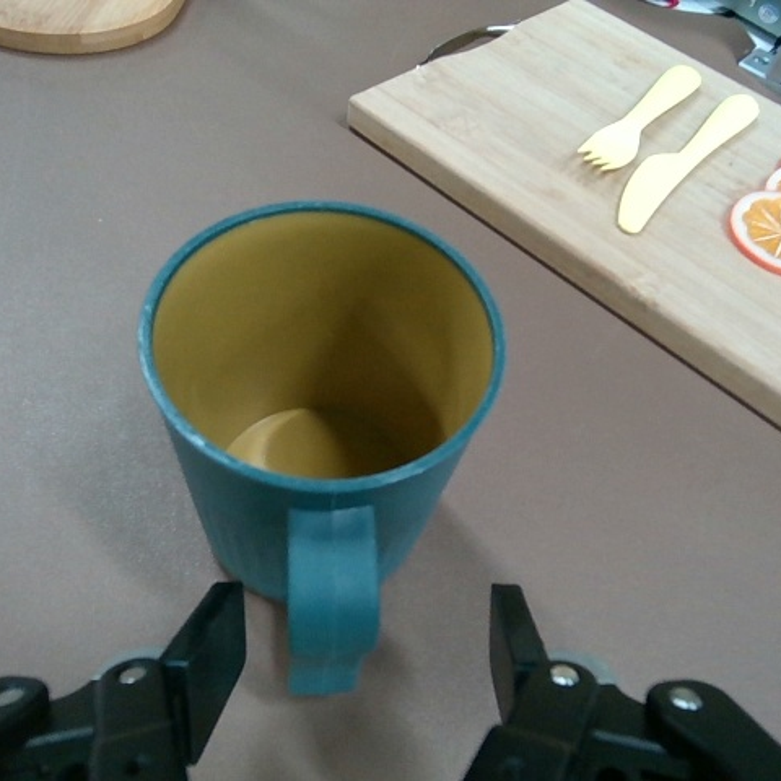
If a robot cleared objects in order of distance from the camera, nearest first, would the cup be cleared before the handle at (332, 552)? No
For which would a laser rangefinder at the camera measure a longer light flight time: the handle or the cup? The cup
